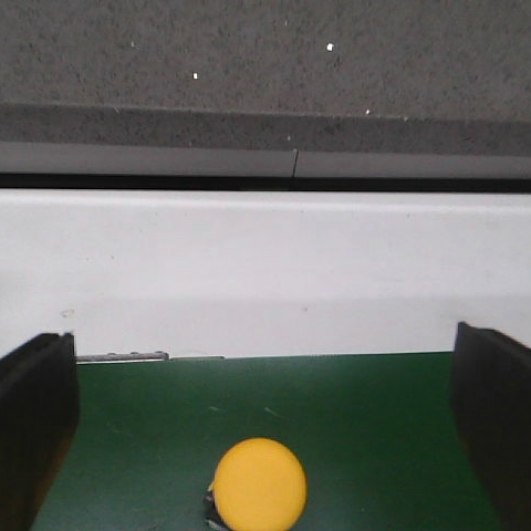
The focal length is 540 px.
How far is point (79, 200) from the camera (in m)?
0.468
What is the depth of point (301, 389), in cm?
32.0
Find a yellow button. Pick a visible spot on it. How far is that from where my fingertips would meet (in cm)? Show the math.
Where the fingertips would meet: pixel (262, 398), depth: about 11.6 cm
Yellow button: pixel (259, 487), depth: about 19.3 cm
Ahead = object depth - fingertip depth = 19.3 - 11.6 = 7.7 cm
Right of the fingertips: about -0.1 cm
Down from the fingertips: about 5.3 cm
Total distance = sqrt(ahead^2 + right^2 + down^2) = sqrt(7.7^2 + (-0.1)^2 + 5.3^2) = 9.3 cm
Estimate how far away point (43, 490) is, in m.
0.098
